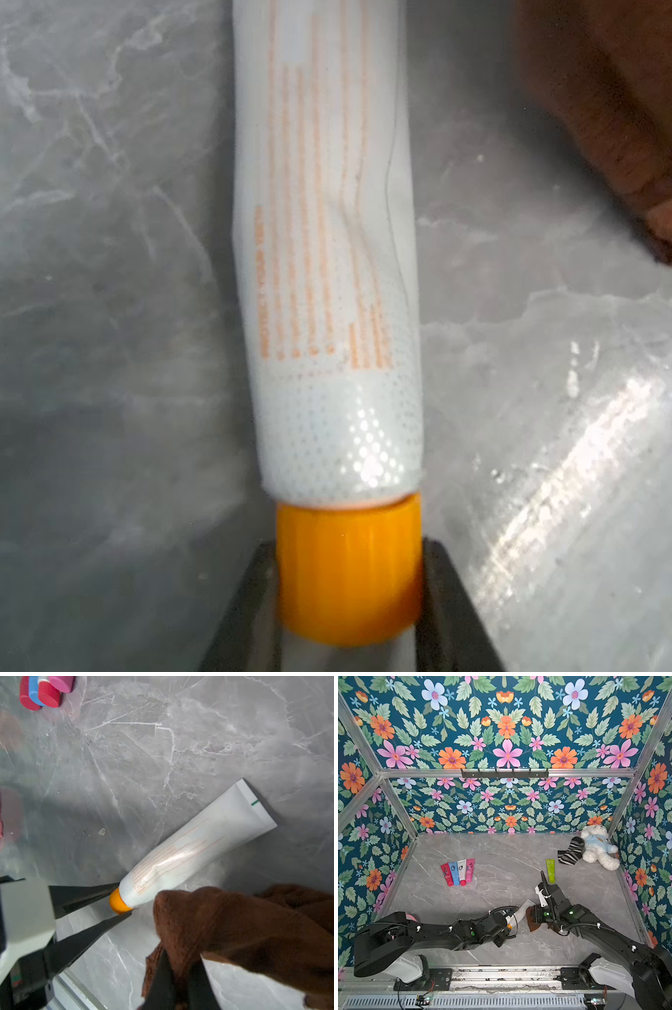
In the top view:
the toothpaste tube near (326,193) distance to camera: 10 cm
